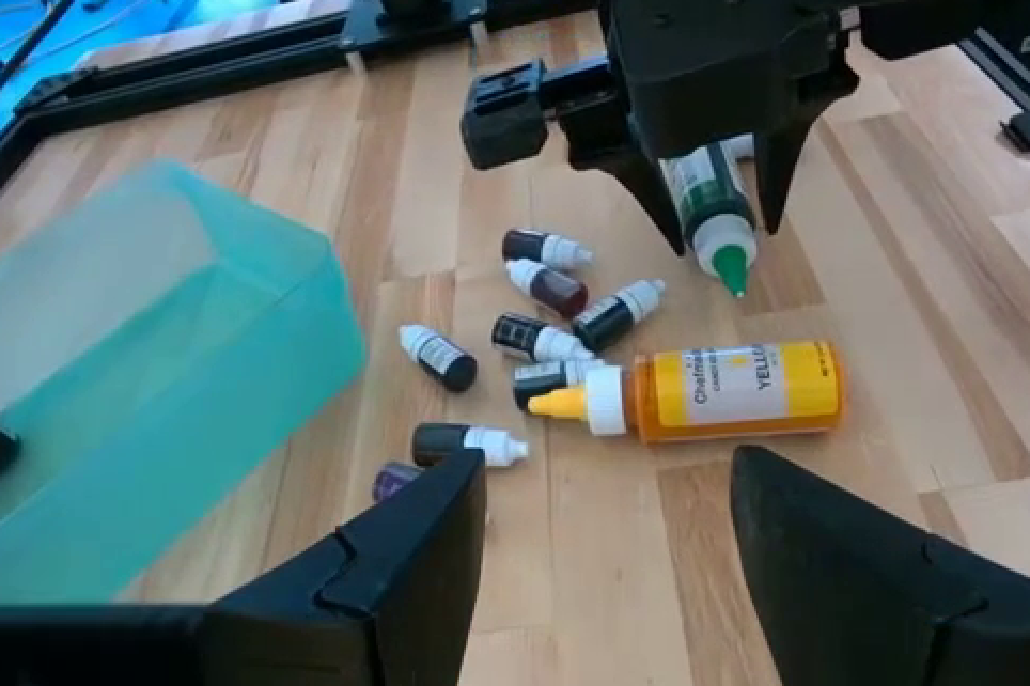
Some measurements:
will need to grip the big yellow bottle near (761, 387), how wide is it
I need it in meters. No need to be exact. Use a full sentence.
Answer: The width across the big yellow bottle near (761, 387) works out to 0.03 meters.
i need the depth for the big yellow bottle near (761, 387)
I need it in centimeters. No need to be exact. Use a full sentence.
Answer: The distance from the camera to the big yellow bottle near (761, 387) is 25 centimeters.
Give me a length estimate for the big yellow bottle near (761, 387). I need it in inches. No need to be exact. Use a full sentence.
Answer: The length of the big yellow bottle near (761, 387) is about 5 inches.
